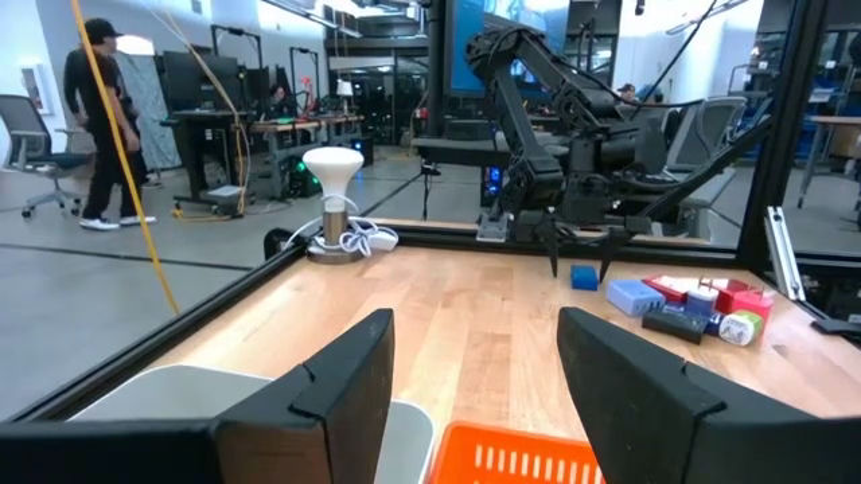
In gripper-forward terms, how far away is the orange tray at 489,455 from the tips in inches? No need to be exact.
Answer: 4
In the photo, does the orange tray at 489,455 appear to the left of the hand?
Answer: no
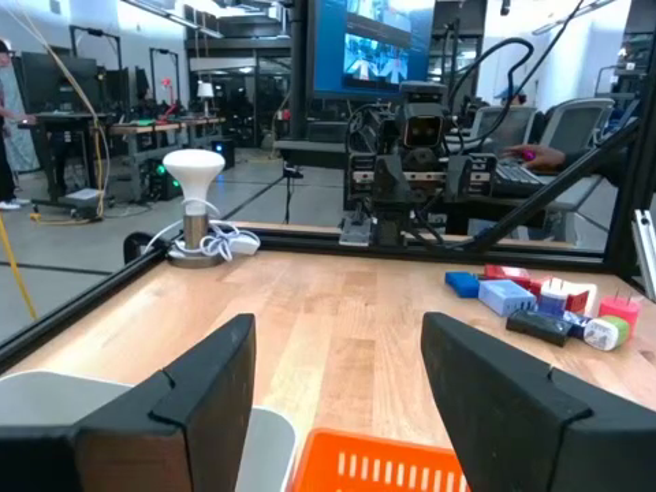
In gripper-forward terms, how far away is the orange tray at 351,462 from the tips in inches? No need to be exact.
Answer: 4
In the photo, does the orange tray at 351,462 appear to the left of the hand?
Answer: no
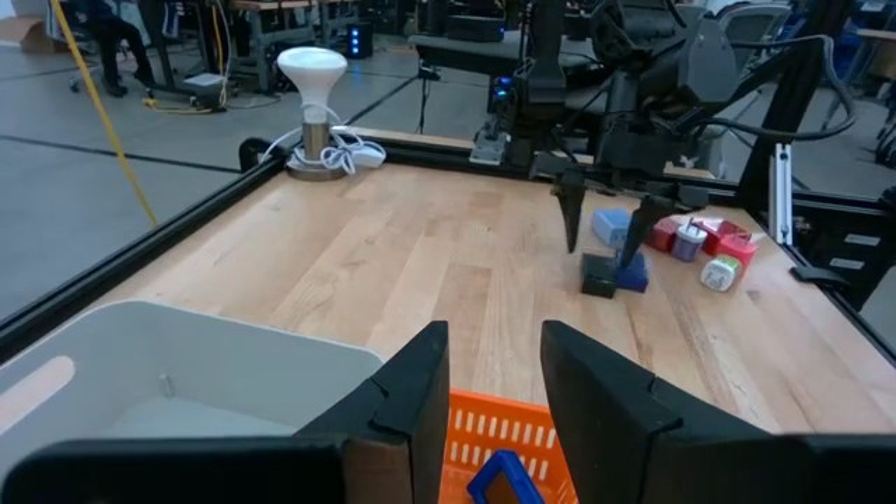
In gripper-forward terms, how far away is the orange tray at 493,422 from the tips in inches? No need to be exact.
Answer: 5
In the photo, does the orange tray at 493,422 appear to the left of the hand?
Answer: no
